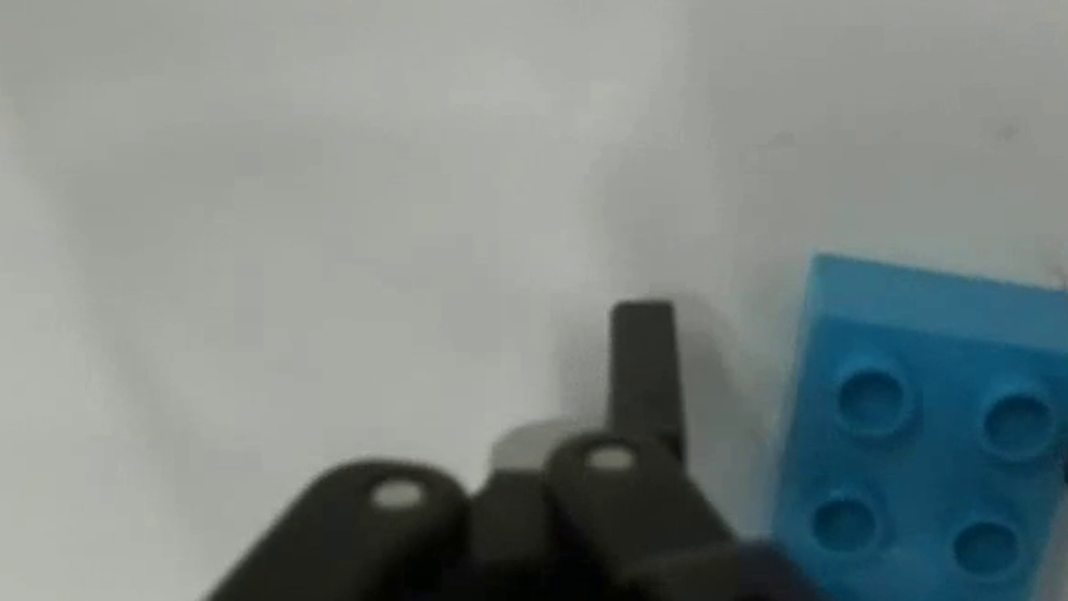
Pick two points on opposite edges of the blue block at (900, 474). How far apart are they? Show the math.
True size ≈ 3.1 cm
Endpoints: (784, 456), (1059, 499)
Apparent size = sqrt((1059 - 784)^2 + (499 - 456)^2) = 278 px
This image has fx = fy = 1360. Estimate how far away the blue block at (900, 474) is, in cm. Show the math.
Distance = focal length * true size / apparent size = 1360 * 3.1 / 278 = 15.2 cm
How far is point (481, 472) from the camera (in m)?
0.19
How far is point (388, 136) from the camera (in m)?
0.17
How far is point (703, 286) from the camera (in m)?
0.17
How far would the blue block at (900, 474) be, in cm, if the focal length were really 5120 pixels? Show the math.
Distance = focal length * true size / apparent size = 5120 * 3.1 / 278 = 57.1 cm
